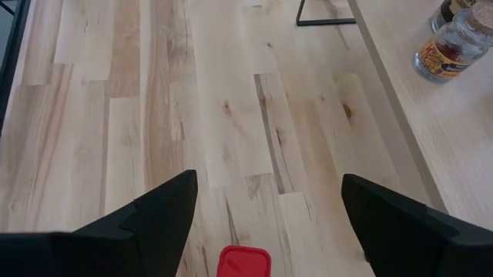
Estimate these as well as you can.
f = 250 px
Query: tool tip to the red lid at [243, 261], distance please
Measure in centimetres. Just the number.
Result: 14.8
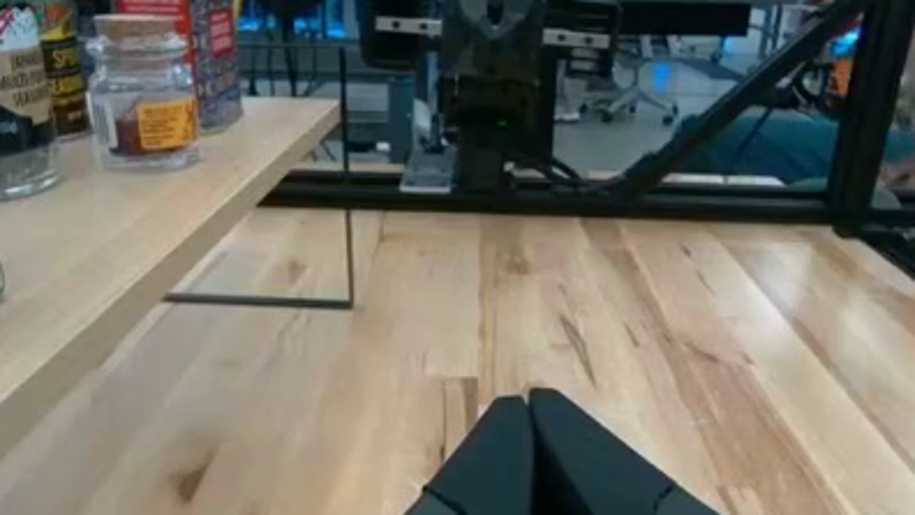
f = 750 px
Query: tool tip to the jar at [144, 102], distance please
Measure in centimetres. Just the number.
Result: 25.9
